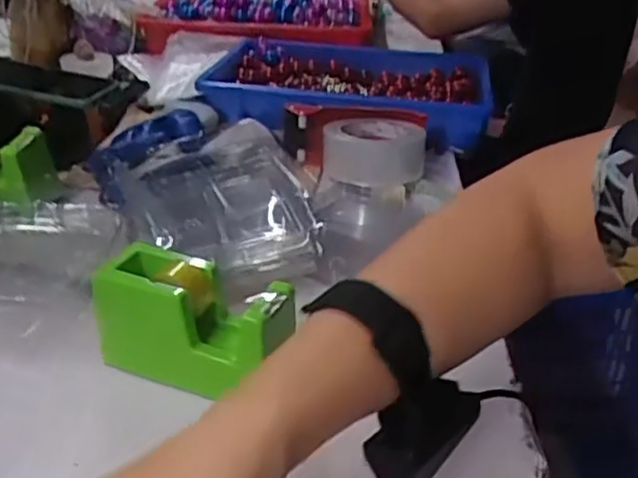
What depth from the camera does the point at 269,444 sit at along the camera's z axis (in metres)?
0.273

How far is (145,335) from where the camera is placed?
0.453m

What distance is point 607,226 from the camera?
0.326 metres

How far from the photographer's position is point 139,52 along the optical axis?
998 mm

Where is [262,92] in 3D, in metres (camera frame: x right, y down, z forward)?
(-0.067, -0.174, 0.811)

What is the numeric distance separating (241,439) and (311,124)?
1.693 ft

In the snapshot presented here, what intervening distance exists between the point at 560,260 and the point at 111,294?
283 mm

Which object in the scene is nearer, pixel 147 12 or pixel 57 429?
pixel 57 429

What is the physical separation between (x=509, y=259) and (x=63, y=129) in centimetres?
57.1

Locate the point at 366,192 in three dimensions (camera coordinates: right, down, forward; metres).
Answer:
(0.050, -0.048, 0.695)

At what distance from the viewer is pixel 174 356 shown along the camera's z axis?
0.448 m

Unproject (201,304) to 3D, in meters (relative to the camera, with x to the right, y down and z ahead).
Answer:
(-0.076, 0.043, 0.446)

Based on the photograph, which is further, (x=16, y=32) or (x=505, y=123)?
(x=505, y=123)

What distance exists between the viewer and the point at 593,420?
4.265 ft

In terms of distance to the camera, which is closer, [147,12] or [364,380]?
[364,380]

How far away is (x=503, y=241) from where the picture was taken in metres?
0.366

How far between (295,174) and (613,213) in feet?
1.144

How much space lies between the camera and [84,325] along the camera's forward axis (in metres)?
0.494

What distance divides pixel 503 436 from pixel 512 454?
1.5 centimetres

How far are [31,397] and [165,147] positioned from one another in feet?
1.046

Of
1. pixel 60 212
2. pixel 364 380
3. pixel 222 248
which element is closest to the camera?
pixel 364 380

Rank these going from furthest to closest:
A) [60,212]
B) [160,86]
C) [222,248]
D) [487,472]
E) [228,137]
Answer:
[160,86]
[228,137]
[60,212]
[222,248]
[487,472]

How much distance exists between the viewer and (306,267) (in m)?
0.561
